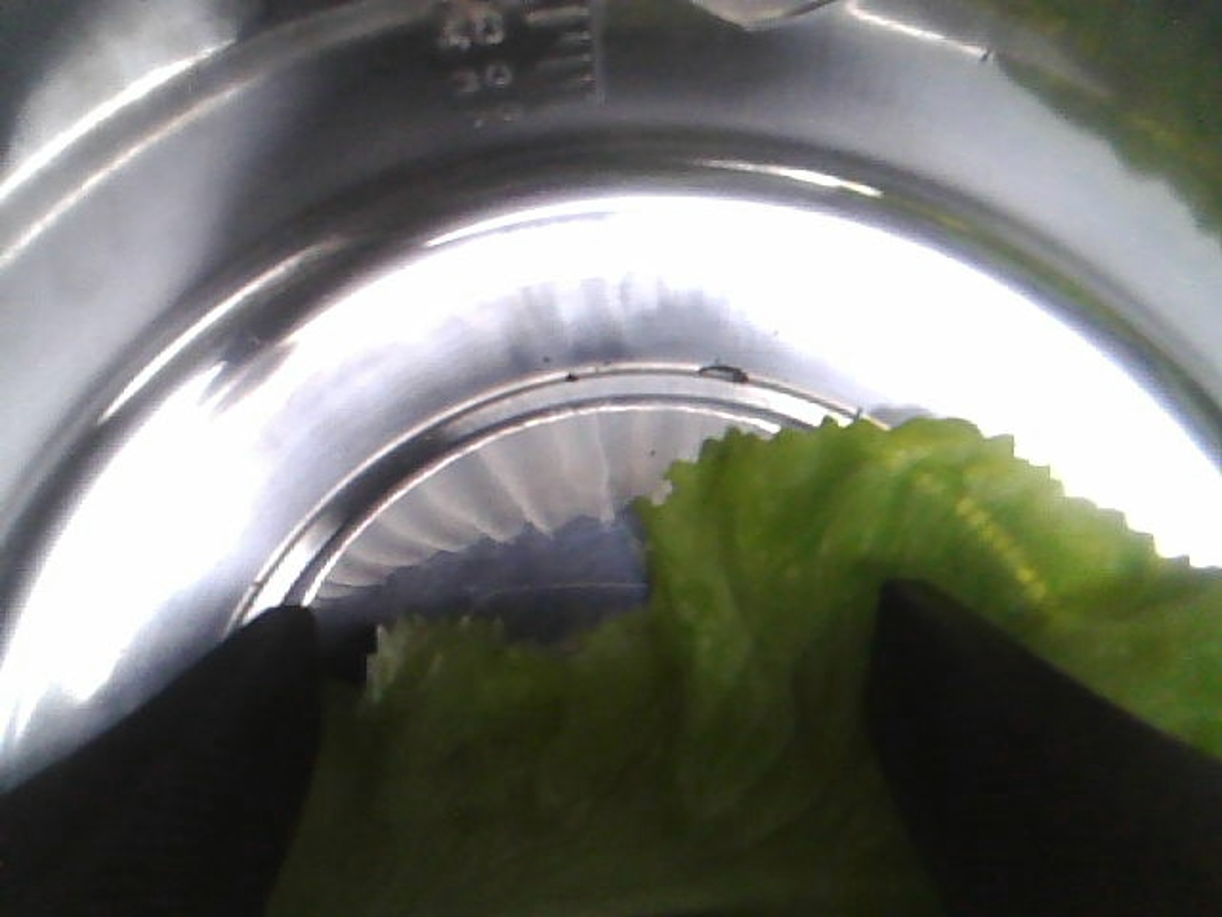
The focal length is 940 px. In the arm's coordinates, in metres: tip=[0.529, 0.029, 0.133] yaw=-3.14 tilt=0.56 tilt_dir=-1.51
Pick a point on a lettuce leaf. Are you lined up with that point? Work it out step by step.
Lettuce leaf: pixel (764, 633)
Going straight down, the gripper lands at: (592, 655)
Gap right in the picture ~ 0.020 m
Gap up in the picture ~ 0.003 m
Picture right, in the arm's axes = (cos(yaw), sin(yaw)) = (cos(-3.14), sin(-3.14)) = (-1.000, -0.002)
Picture up, in the arm's axes = (-sin(yaw), cos(yaw)) = (0.002, -1.000)
Move = gap right * picture right + gap up * picture up = 0.020 * (-1.000, -0.002) + 0.003 * (0.002, -1.000) = (-0.020, -0.003) m
Target = tip + move = (0.529, 0.029) + (-0.020, -0.003) = (0.509, 0.026) m
Length of the move = sqrt((-0.020)**2 + (-0.003)**2) = 0.02022 m
Lined up (within 0.02 m)? 0.02022 >= 0.02, so no
